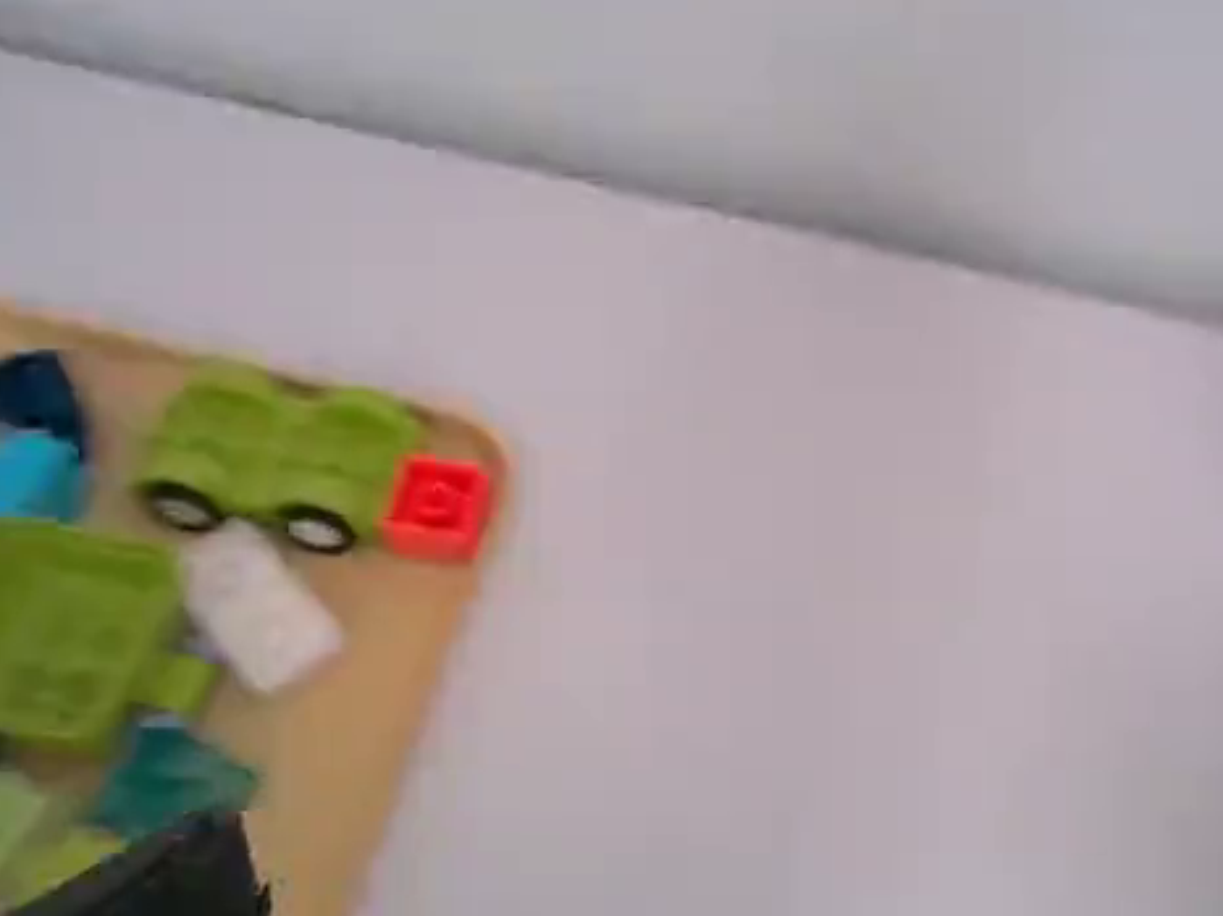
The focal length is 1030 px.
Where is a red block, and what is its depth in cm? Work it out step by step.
Pixel: (439, 510)
Opposite edges: (430, 561), (442, 456)
Apparent span = √((442 - 430)² + (561 - 456)²) = 106 px
Physical span ≈ 3.9 cm
Distance from the camera = focal length · physical span / apparent span = 1030 · 3.9 / 106 = 37.9 cm
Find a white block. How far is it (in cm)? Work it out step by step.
Pixel: (261, 610)
Opposite edges: (210, 645), (292, 572)
Apparent span = √((292 - 210)² + (645 - 572)²) = 110 px
Physical span ≈ 3.5 cm
Distance from the camera = focal length · physical span / apparent span = 1030 · 3.5 / 110 = 32.8 cm
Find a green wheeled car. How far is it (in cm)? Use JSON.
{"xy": [282, 455], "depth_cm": 37.5}
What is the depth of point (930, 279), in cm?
51.4
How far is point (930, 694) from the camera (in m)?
0.383
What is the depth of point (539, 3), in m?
0.479
